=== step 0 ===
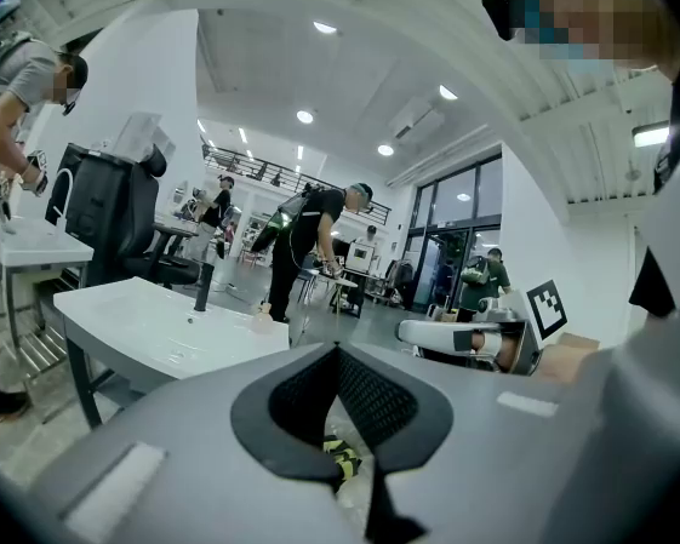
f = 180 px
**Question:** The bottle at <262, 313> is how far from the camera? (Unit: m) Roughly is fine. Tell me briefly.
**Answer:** Roughly 0.6 metres from the viewpoint.

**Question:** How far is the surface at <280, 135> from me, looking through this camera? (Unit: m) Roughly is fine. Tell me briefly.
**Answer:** The depth is 5.7 metres.

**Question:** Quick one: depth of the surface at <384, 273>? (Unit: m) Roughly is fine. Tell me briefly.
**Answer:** 6.1 metres from the camera.

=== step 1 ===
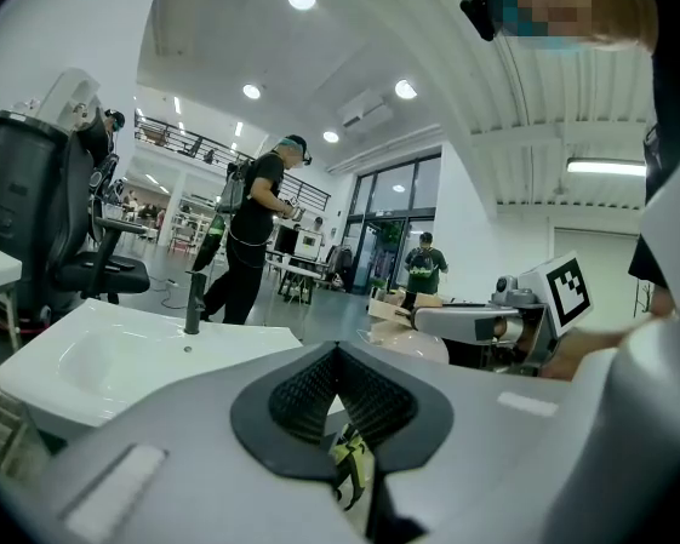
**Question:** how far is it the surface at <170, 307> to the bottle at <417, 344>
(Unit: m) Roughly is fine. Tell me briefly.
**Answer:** About 2.0 metres, straight-line.

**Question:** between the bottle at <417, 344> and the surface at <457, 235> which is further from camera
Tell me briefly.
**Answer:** The farther one is the surface at <457, 235>.

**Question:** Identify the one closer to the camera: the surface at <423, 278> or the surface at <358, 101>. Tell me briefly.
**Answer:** Should be the surface at <423, 278>.

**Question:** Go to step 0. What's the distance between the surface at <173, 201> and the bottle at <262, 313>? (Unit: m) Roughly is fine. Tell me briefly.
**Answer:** It's about 3.7 metres.

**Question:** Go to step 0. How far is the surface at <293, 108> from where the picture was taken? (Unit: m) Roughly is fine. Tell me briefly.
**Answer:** It's about 4.5 metres away.

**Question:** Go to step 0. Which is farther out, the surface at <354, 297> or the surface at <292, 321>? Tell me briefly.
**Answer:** The surface at <354, 297>, it's more distant.

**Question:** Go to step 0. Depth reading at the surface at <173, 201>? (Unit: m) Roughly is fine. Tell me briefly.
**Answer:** That's 2.5 metres.

